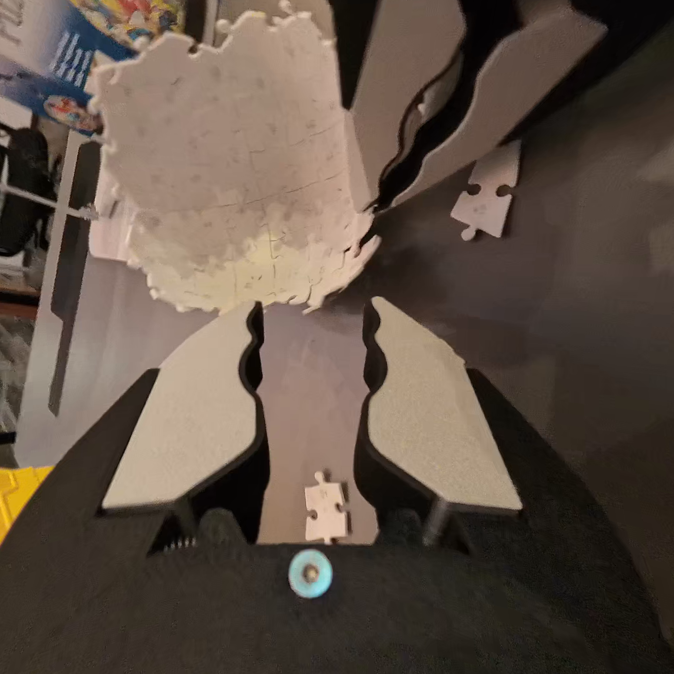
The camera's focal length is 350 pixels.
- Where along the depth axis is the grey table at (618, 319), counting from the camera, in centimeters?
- 13.2 centimeters
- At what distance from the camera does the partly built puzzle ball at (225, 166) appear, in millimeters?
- 180 millimeters
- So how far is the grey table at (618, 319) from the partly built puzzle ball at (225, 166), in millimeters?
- 186 millimeters
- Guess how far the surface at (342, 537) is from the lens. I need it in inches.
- 7.4 inches
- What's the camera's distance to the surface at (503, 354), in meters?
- 0.152 meters
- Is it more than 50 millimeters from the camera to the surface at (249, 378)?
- yep
